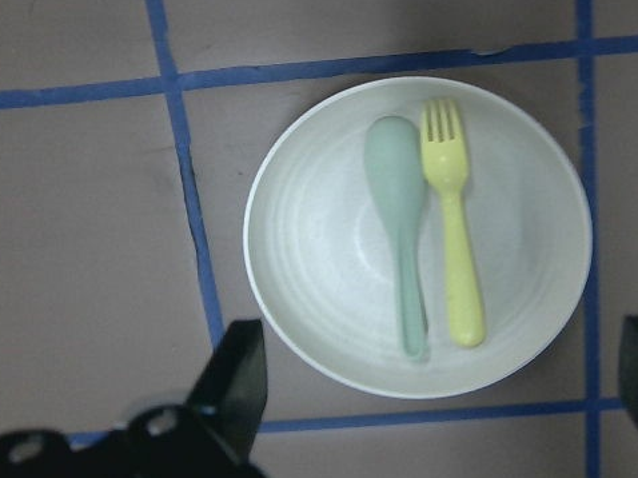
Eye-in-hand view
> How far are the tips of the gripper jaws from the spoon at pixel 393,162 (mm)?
207 millimetres
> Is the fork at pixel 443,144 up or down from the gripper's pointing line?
up
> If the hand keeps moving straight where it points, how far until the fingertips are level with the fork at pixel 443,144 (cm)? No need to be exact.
20 centimetres
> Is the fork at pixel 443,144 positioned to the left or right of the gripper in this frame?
right
